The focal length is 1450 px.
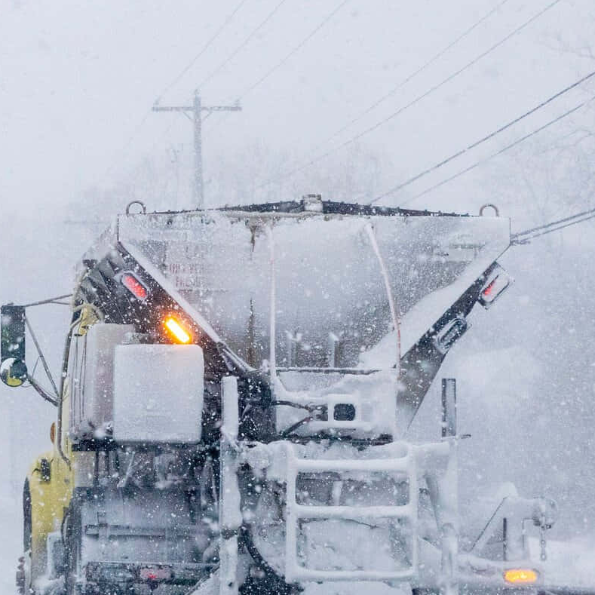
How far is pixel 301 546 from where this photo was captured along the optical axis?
8340 mm

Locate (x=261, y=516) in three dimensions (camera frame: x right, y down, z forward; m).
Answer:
(-0.21, 1.29, 8.51)

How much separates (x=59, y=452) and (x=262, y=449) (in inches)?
113

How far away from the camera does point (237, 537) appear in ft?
27.8

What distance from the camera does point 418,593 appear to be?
8.49 metres

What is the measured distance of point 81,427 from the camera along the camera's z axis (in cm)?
969

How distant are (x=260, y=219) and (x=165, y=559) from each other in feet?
7.35

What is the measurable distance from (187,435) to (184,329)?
77 cm

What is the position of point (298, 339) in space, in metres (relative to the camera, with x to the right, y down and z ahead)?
(0.00, 0.27, 9.23)

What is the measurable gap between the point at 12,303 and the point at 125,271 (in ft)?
3.87

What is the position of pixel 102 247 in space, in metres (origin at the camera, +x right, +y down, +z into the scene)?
(-1.32, -0.33, 9.71)

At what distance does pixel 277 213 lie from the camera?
9.46m

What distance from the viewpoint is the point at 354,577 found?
8.20 metres

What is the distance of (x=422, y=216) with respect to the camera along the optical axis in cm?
959

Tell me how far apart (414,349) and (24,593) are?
4594 mm

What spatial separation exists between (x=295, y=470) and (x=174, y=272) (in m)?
1.60

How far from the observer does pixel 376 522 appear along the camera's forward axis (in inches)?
333

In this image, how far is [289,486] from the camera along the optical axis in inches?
329
